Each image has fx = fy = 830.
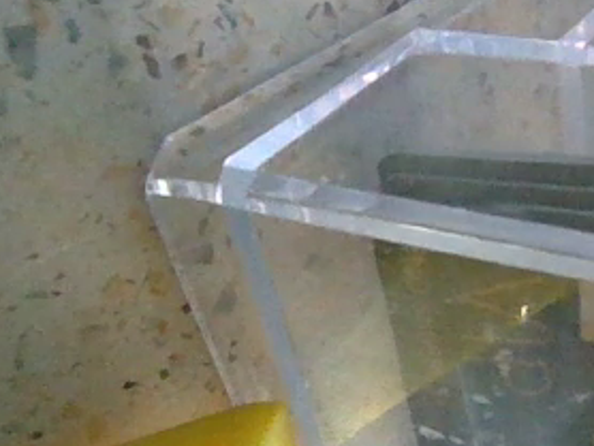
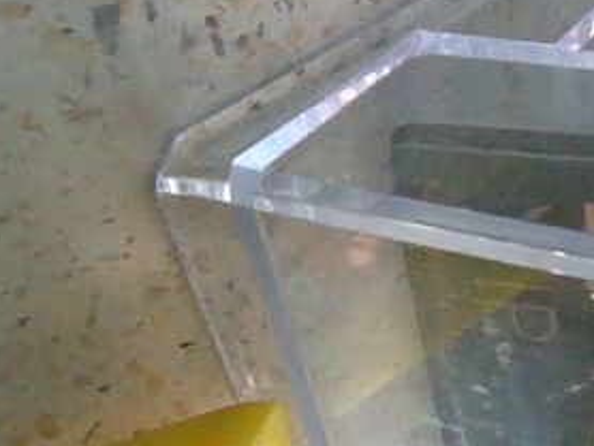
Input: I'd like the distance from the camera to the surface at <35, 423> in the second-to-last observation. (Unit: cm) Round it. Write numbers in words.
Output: nine centimetres
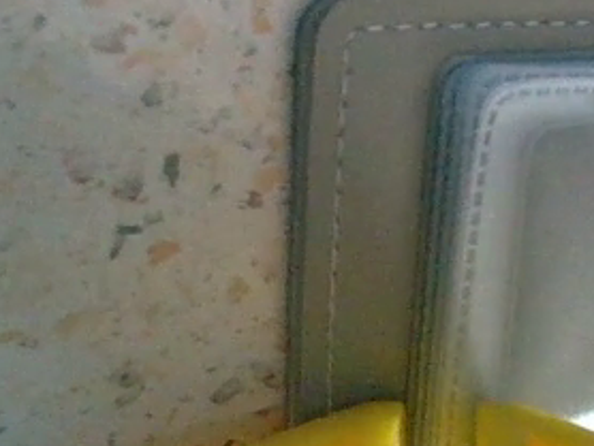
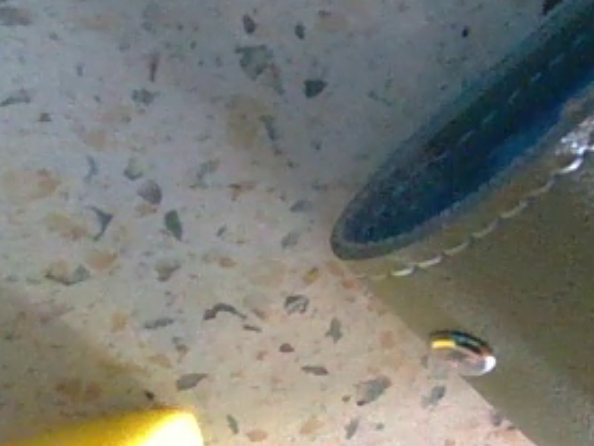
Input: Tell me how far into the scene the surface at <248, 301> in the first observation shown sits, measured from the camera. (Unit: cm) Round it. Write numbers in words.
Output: nine centimetres
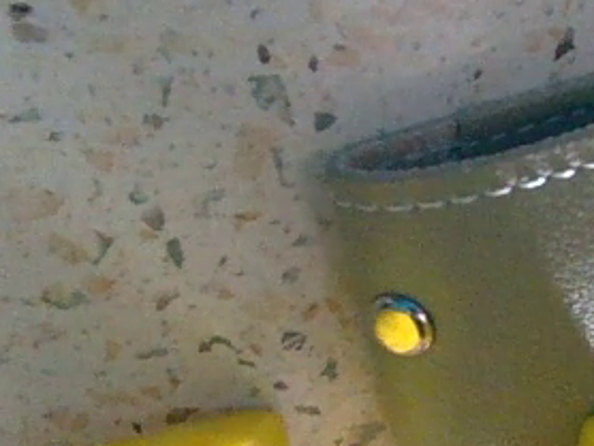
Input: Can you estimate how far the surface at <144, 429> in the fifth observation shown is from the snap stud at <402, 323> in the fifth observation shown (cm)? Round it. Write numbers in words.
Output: three centimetres
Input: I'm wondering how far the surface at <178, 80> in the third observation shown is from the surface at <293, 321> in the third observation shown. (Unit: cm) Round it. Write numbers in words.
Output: three centimetres
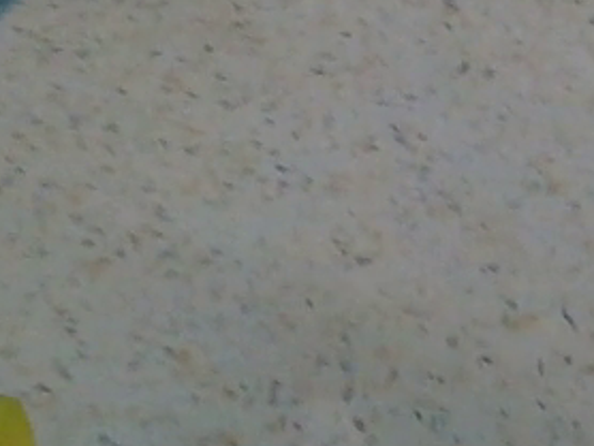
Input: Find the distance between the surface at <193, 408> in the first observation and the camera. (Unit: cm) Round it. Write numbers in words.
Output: ten centimetres
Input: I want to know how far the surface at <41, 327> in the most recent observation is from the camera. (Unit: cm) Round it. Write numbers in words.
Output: twenty centimetres
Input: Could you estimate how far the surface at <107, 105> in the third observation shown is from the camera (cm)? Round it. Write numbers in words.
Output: seven centimetres
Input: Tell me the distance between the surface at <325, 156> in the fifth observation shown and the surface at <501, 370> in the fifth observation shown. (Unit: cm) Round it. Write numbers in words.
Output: three centimetres
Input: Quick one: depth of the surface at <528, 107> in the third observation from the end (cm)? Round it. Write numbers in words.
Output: eight centimetres
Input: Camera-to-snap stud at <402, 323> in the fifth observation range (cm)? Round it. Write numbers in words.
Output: eight centimetres
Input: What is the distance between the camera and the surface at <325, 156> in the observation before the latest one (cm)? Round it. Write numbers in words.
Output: eight centimetres
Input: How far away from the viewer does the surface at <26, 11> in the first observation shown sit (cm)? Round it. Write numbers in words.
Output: seven centimetres
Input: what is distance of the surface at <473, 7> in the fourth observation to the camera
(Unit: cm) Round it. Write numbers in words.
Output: eight centimetres
